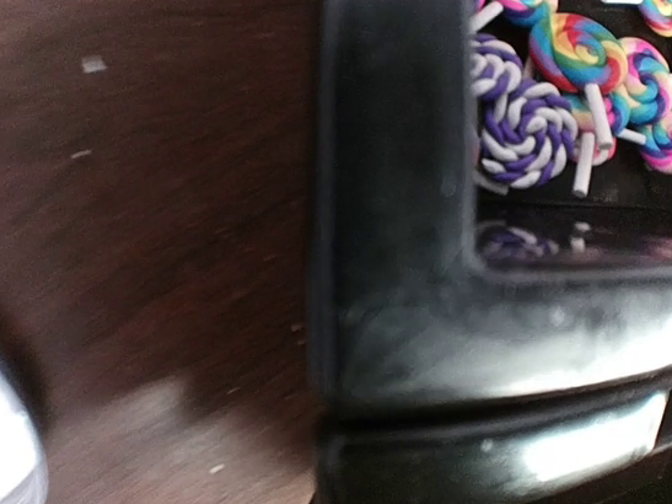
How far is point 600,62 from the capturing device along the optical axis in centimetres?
8.3

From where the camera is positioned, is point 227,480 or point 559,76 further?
point 227,480

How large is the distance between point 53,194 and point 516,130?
0.372ft

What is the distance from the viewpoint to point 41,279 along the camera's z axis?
8.7 cm

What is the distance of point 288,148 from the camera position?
0.112 m

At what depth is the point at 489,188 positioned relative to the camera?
0.323 ft

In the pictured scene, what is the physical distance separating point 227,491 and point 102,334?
0.074 meters

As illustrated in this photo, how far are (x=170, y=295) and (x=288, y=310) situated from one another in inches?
1.41

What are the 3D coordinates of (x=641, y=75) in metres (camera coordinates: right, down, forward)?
(0.088, -0.052, 0.089)

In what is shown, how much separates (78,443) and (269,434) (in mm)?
64

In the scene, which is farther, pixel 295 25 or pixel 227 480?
pixel 227 480

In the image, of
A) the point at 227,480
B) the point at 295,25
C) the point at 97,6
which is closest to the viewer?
the point at 97,6

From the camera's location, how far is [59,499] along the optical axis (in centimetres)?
9.8

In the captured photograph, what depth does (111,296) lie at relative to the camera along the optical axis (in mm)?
97

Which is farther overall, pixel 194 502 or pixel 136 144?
pixel 194 502

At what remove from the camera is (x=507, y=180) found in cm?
9.4

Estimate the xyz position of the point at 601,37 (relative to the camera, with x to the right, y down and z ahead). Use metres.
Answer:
(0.068, -0.057, 0.082)

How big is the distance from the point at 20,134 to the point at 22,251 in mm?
28

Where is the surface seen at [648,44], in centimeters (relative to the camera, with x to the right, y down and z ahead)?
(9.2, -6.3, 8.8)

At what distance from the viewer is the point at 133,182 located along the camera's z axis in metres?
0.094

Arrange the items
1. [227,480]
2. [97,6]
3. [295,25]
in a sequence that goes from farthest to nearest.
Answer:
1. [227,480]
2. [295,25]
3. [97,6]

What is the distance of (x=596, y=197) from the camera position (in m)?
0.105

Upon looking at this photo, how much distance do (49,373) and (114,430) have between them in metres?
0.027
